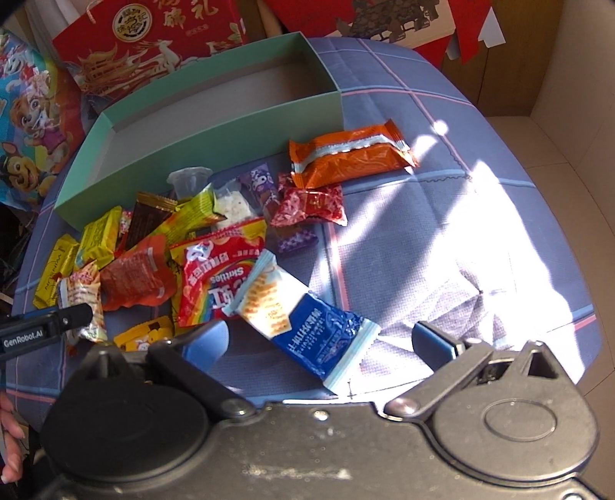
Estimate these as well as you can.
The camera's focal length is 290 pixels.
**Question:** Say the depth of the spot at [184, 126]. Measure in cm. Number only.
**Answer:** 34.8

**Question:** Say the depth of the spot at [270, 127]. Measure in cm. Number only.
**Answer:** 25.7

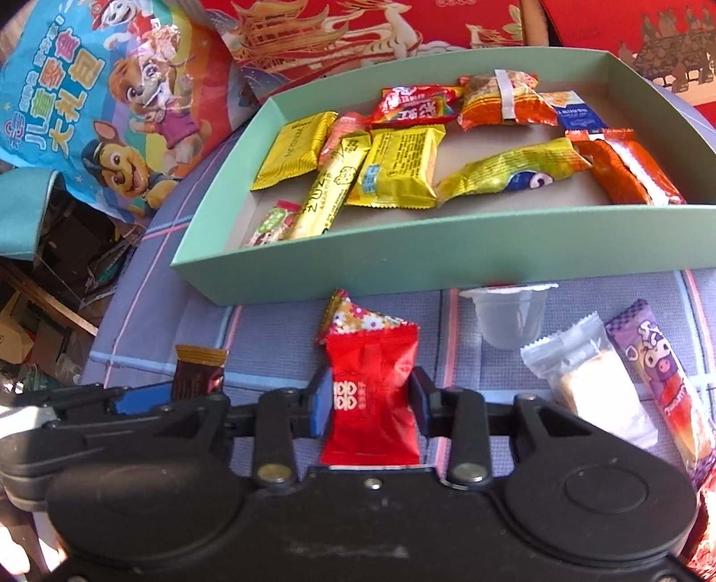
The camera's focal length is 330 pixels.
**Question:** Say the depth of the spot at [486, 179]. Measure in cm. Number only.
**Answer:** 19.4

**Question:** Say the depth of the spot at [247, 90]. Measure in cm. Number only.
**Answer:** 38.2

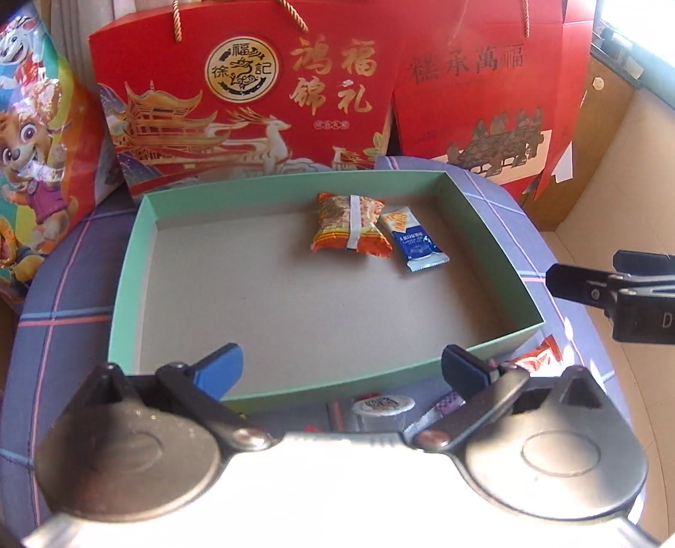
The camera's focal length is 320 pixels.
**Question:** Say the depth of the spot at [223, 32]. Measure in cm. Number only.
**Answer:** 20.8

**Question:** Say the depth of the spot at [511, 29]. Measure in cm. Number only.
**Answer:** 32.0

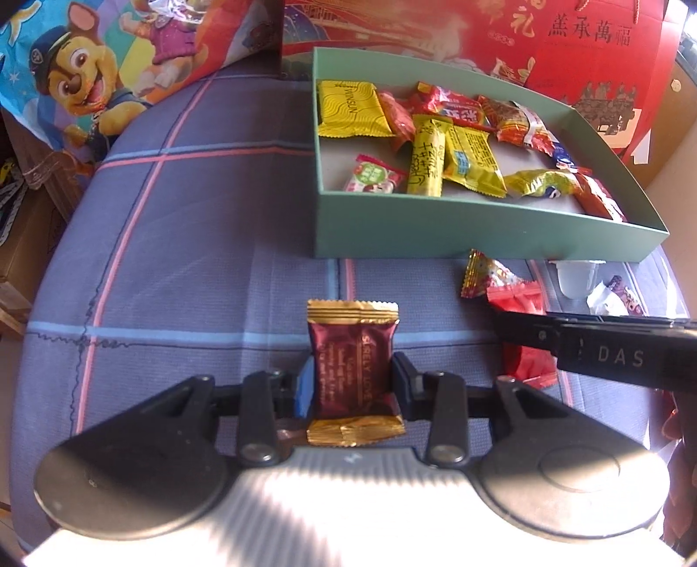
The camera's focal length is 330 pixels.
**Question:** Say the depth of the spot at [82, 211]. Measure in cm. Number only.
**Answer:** 19.9

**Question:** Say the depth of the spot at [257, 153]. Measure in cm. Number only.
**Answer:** 25.2

